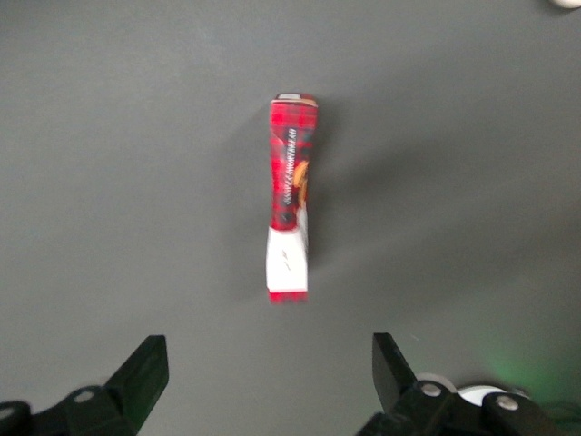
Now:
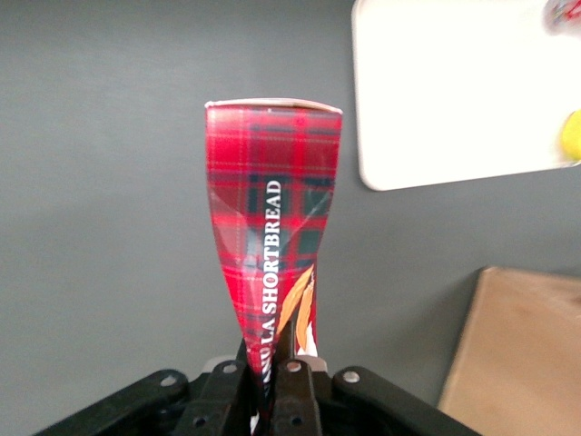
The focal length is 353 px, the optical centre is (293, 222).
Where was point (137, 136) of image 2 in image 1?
[255, 30]
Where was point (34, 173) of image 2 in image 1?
[159, 111]
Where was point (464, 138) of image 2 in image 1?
out of view
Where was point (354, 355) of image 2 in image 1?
[554, 238]
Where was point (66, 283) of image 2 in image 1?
[221, 226]
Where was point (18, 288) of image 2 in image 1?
[177, 241]
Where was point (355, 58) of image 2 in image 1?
out of view
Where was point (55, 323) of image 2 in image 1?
[221, 270]
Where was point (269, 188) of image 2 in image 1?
moved
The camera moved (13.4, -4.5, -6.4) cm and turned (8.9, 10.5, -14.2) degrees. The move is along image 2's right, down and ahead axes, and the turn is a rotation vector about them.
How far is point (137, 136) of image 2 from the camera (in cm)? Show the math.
In image 1: (255, 30)
Lens distortion: small
With the camera's turn undone = (255, 30) rotated by (-8.9, -10.5, 14.2) degrees = (234, 81)
Shift in x = 234 − 137 = 97 px
Pixels from centre = 234 − 293 = -59 px
Depth = (focal length × move right − pixels from centre × move ahead) ÷ shift = (353 × 13.4 − (-59) × (-6.4)) ÷ 97 = (4730.2 − 377.6) ÷ 97 = 4352.6 ÷ 97 = 44.9 cm
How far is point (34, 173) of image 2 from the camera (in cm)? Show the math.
In image 1: (159, 111)
Lens distortion: small
With the camera's turn undone = (159, 111) rotated by (-8.9, -10.5, 14.2) degrees = (114, 124)
Shift in x = 114 − 34 = 80 px
Pixels from centre = 114 − 293 = -179 px
Depth = (focal length × move right − pixels from centre × move ahead) ÷ shift = (353 × 13.4 − (-179) × (-6.4)) ÷ 80 = (4730.2 − 1145.6) ÷ 80 = 3584.6 ÷ 80 = 44.8 cm
